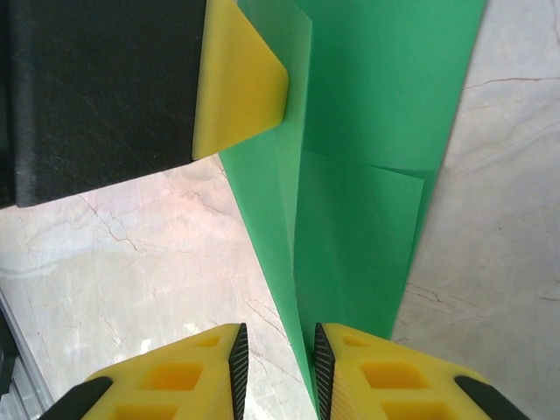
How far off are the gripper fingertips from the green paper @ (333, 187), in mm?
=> About 50 mm.
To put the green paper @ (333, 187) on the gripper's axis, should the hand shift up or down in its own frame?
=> Up.
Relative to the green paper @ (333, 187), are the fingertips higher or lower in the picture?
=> Lower.
